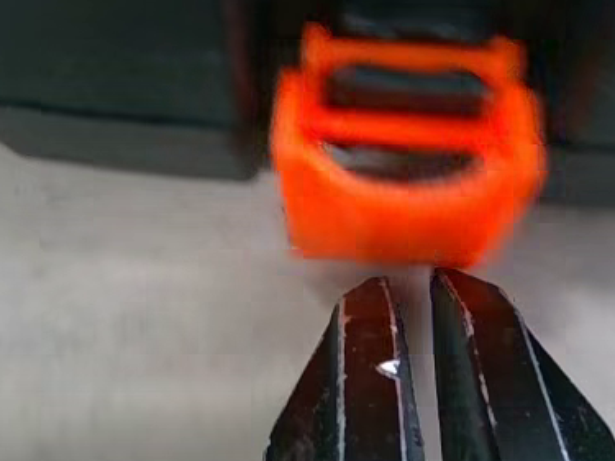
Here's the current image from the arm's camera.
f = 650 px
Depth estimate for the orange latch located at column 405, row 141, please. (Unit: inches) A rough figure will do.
3
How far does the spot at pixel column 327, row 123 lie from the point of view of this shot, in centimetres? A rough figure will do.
8
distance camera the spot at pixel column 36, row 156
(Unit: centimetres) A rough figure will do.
10
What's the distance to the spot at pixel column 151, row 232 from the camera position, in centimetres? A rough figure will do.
11
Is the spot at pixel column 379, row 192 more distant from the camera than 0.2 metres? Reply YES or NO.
NO
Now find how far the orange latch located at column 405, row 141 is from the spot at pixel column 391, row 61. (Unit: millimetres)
10
